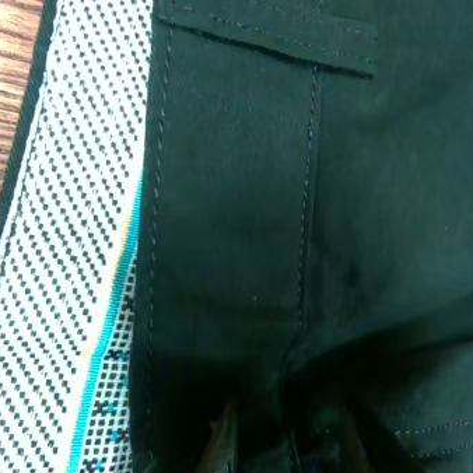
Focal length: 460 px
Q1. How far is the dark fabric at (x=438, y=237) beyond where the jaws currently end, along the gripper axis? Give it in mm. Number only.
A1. 38

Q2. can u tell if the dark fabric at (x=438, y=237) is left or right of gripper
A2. right

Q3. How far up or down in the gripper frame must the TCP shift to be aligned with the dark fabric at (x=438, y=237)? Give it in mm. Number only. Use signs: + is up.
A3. 23

